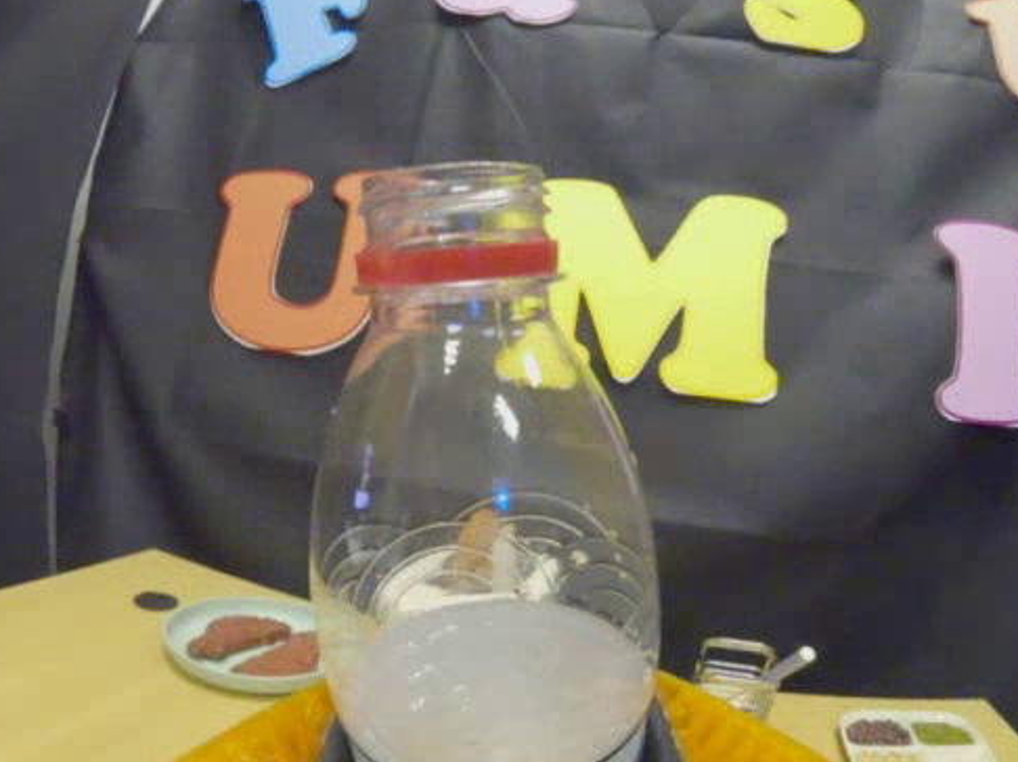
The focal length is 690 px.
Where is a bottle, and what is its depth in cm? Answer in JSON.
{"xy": [480, 526], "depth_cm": 10.0}
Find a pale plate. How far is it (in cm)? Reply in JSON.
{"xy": [183, 626], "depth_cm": 67.7}
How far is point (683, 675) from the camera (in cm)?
79.7
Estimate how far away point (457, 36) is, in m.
0.949
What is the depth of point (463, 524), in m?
0.101
